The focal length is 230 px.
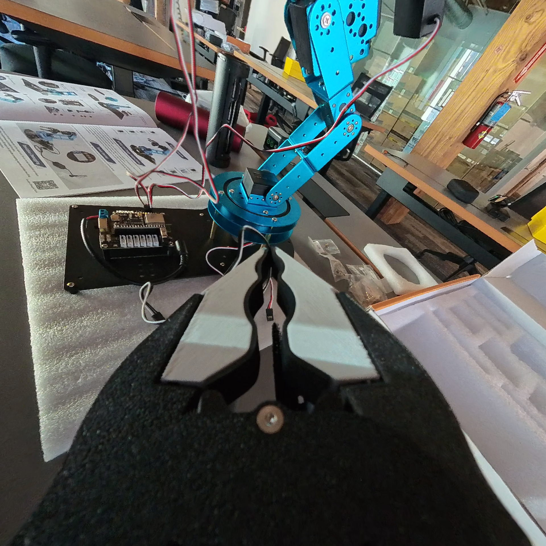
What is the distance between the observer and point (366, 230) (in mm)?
538

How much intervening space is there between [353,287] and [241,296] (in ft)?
1.00

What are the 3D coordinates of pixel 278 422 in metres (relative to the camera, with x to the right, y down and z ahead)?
(0.001, 0.034, 0.052)

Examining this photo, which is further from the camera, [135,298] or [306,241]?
[306,241]

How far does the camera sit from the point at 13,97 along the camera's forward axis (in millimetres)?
393

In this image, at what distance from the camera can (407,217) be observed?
291.1 centimetres

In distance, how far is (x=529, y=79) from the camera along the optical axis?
2492 mm

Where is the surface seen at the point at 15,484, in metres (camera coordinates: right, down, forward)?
(-0.151, 0.124, 0.134)

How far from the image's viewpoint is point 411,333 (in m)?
0.27

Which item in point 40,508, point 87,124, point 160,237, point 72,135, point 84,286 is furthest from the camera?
point 87,124

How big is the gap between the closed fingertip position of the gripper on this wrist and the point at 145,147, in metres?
0.45

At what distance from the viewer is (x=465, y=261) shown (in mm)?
1950

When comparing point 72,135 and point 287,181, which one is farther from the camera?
point 72,135

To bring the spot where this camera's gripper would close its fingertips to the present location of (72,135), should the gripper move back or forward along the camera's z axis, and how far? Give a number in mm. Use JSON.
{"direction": "forward", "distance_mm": 230}

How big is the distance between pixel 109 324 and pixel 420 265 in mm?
533

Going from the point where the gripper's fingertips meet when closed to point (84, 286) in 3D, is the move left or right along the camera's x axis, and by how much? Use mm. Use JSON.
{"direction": "left", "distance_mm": 175}

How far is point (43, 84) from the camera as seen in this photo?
47.2 cm

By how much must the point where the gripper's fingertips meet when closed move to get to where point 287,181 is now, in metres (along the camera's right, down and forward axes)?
(0.017, -0.089, 0.109)

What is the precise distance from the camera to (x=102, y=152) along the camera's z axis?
0.39m

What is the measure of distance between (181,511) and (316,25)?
26.5 centimetres

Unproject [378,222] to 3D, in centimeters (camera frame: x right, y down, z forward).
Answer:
(113.5, -54.2, 246.0)

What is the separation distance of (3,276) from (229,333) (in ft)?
0.86

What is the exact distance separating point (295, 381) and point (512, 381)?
0.32m

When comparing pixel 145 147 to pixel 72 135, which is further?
pixel 145 147

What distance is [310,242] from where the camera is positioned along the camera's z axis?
415 millimetres

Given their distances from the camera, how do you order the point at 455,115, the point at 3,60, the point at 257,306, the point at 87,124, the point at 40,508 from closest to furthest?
the point at 40,508 → the point at 257,306 → the point at 87,124 → the point at 3,60 → the point at 455,115

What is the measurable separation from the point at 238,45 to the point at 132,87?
7.424 ft
